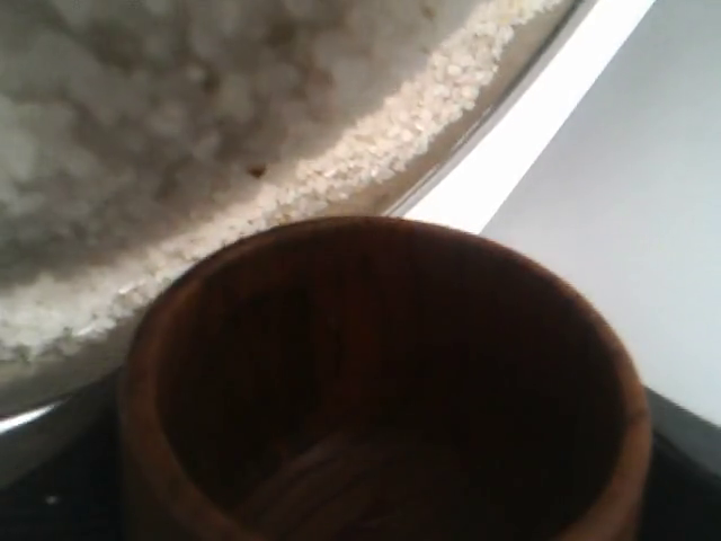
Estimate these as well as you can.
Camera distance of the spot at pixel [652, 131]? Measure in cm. 34.6
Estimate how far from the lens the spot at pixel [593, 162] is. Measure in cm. 37.2
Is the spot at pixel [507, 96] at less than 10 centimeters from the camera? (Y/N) N
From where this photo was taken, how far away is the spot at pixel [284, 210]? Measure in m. 0.144
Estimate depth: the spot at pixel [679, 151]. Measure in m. 0.337
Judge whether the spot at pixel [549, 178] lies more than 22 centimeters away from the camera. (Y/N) Y
